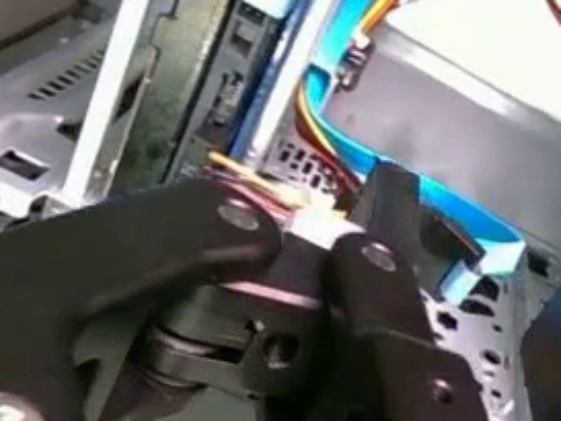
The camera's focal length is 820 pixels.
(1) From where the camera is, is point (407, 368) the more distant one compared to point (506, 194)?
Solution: no
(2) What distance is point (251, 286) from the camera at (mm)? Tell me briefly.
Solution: The depth of point (251, 286) is 108 mm.
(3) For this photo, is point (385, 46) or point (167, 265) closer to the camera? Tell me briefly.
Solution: Between point (385, 46) and point (167, 265), the one closer to the camera is point (167, 265).
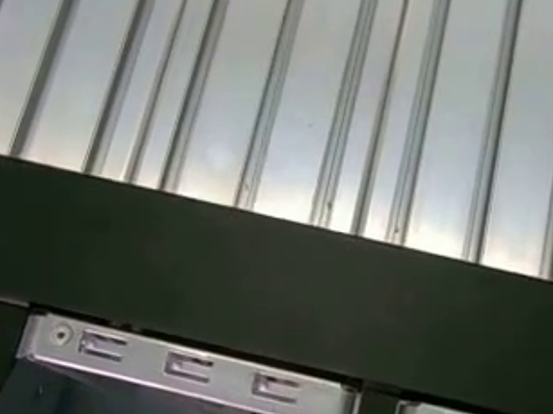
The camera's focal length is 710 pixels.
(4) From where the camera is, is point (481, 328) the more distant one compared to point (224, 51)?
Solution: no
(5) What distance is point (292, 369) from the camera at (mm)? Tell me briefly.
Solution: The depth of point (292, 369) is 173 mm.
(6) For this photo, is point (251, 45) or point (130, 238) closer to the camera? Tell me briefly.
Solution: Between point (251, 45) and point (130, 238), the one closer to the camera is point (130, 238).
